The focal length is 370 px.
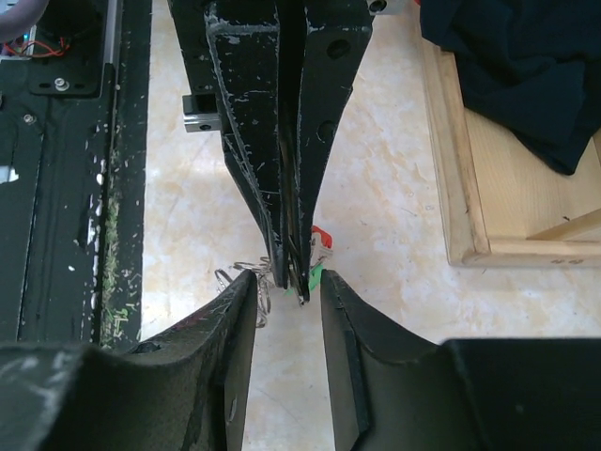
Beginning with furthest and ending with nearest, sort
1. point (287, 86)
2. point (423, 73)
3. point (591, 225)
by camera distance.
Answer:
point (423, 73), point (591, 225), point (287, 86)

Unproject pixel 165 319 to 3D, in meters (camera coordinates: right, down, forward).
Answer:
(-0.128, 0.086, 0.347)

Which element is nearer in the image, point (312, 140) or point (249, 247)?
point (312, 140)

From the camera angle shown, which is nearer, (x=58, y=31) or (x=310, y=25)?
(x=310, y=25)

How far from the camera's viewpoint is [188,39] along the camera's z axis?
12.3cm

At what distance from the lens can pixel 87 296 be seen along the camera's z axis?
34.4cm

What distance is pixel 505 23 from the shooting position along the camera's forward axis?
0.40m

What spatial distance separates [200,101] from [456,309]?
13.04 inches

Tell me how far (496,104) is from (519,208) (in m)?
0.12

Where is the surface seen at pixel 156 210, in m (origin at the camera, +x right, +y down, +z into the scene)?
(-0.148, -0.018, 0.378)

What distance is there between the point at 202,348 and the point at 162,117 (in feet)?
1.30

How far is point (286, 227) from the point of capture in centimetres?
16.5

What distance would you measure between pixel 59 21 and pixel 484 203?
512 millimetres

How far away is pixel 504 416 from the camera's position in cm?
3.5

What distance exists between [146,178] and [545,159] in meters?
0.47

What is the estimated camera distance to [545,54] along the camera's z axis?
1.387ft

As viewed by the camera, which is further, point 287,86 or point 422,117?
point 422,117

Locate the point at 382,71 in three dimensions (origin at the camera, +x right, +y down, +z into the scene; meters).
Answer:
(0.105, -0.200, 0.467)

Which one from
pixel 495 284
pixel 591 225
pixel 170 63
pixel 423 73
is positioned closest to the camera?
pixel 591 225

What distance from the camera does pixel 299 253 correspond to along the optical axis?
0.17m

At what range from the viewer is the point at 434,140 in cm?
43.8

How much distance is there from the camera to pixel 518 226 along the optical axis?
0.42 m

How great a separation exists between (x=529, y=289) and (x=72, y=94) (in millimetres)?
545
